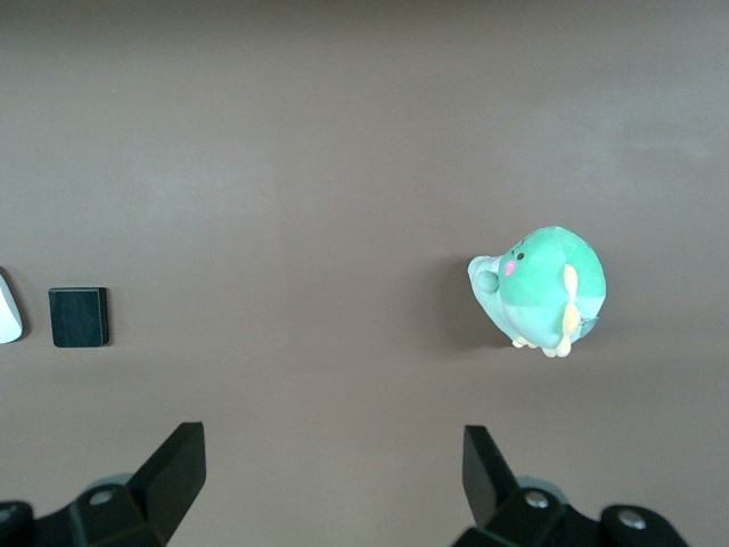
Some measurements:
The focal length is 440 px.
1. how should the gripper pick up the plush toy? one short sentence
Close the jaws gently around its round body, since it's soft and will squish.
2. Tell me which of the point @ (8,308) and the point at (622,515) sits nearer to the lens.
point at (622,515)
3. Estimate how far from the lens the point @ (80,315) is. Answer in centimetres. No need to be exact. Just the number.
61
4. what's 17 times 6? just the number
102
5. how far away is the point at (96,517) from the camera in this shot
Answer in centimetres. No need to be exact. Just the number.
10
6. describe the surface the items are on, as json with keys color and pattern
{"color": "grayish beige", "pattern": "plain"}
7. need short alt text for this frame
Gripper jaws facing scattered items, seen from above
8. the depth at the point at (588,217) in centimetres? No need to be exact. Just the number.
60
